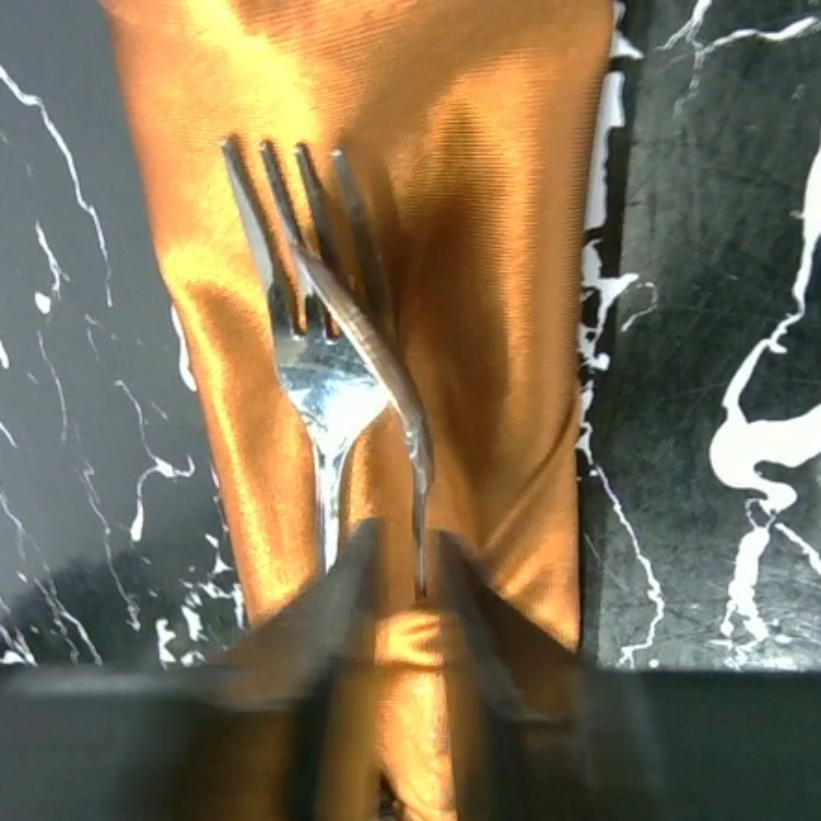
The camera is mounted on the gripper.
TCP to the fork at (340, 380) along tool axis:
2.2 centimeters.
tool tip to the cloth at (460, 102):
8.3 centimeters.
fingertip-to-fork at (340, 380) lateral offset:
1.2 centimeters to the left.
